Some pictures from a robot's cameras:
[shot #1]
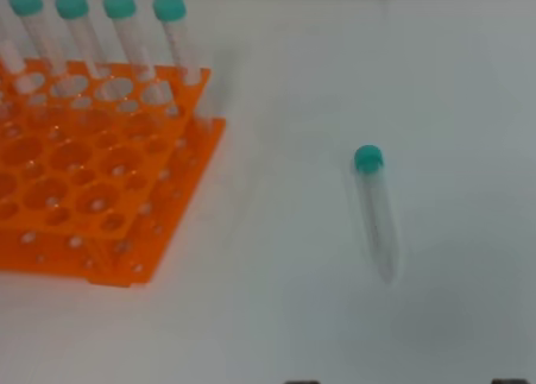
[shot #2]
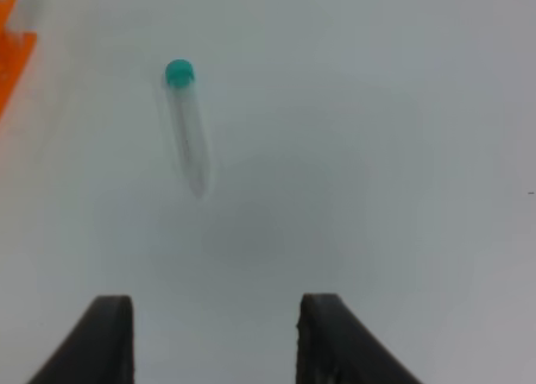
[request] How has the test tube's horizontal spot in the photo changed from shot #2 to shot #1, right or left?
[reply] Right
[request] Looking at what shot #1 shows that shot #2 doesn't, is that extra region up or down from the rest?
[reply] Up
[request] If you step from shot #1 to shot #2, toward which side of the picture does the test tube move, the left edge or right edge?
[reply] Left edge
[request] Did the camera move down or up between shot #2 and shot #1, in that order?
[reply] Up
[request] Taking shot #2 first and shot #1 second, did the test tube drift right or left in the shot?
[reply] Right
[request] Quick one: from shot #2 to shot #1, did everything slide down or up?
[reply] Down
